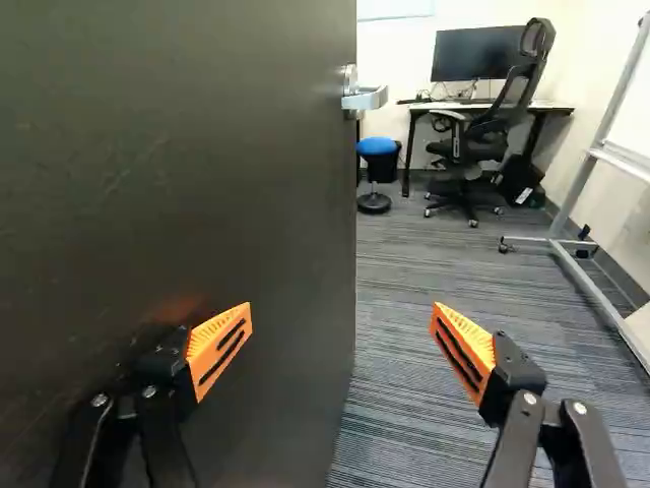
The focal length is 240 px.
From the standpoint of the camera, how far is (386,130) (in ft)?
8.76

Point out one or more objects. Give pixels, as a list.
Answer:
- silver handle (368, 98)
- door (203, 153)

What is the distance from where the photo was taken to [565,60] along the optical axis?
1.93m

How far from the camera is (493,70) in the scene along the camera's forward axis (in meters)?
2.00

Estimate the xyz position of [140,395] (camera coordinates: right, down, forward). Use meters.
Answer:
(-0.081, 0.059, 0.100)

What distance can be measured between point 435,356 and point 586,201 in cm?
161.1

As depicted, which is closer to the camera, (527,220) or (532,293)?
(532,293)

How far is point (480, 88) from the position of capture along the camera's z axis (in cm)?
219.0

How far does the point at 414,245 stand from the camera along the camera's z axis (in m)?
1.76

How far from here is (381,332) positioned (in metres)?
1.18

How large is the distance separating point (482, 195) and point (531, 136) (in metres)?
0.68

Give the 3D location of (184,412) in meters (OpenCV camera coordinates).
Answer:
(-0.073, 0.077, 0.116)

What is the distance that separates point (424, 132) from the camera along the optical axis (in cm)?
257.9

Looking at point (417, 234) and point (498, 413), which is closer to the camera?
point (498, 413)

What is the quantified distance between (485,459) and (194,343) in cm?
106.2

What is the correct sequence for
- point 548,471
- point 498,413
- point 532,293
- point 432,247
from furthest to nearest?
point 432,247 > point 532,293 > point 548,471 > point 498,413

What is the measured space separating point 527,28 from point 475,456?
82.89 inches

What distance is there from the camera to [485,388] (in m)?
0.12
